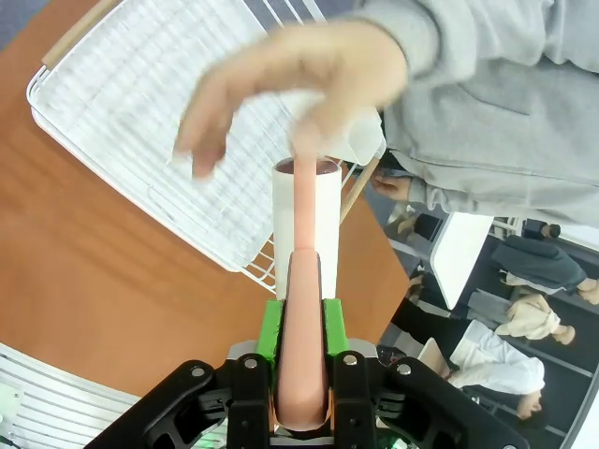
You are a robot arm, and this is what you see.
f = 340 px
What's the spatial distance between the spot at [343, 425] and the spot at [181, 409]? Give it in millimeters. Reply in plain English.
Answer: The spot at [343, 425] and the spot at [181, 409] are 48 mm apart.
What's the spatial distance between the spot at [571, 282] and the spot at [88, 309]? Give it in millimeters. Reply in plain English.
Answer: The spot at [571, 282] and the spot at [88, 309] are 2385 mm apart.
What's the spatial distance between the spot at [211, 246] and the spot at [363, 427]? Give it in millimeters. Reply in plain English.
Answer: The spot at [211, 246] and the spot at [363, 427] are 459 mm apart.
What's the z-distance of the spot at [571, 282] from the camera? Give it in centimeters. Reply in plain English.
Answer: In this image, the depth of the spot at [571, 282] is roughly 164.0 cm.
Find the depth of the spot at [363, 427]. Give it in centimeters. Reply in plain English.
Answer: The camera sees the spot at [363, 427] at a depth of 8.1 cm.
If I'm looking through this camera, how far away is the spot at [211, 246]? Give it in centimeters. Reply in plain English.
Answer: In this image, the depth of the spot at [211, 246] is roughly 51.3 cm.
